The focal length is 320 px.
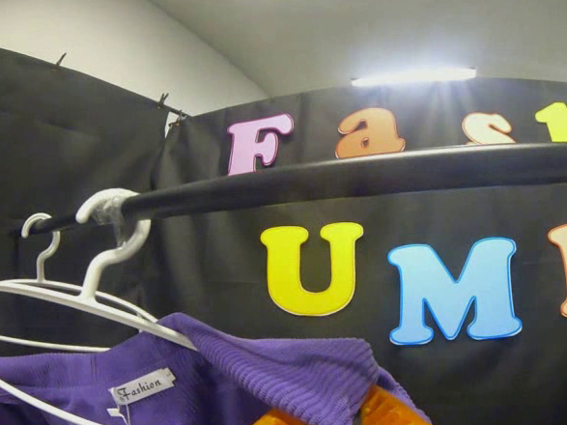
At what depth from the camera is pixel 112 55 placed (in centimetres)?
128.1

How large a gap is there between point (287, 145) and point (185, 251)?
22.77 inches

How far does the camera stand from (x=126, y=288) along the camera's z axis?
40.02 inches

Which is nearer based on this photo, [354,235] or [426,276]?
[426,276]

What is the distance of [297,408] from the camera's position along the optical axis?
97 millimetres

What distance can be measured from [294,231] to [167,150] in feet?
2.60

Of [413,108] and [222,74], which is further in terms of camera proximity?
[222,74]

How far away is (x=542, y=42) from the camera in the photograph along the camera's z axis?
1548mm

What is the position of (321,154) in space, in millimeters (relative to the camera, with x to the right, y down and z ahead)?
(127, -233, 1052)

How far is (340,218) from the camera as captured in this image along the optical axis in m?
0.94

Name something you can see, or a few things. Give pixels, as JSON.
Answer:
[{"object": "rail", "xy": [453, 167]}, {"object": "sweater", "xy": [221, 382]}, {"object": "hanger", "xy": [47, 333]}]

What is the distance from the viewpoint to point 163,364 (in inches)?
6.58

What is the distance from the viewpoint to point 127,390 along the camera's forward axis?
0.16 meters

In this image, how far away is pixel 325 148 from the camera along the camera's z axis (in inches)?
41.47

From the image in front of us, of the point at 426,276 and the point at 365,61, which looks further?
the point at 365,61

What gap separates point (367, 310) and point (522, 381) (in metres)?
0.53

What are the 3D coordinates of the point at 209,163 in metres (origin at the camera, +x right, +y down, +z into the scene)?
(-0.313, -0.230, 1.241)

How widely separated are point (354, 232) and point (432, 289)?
302 millimetres
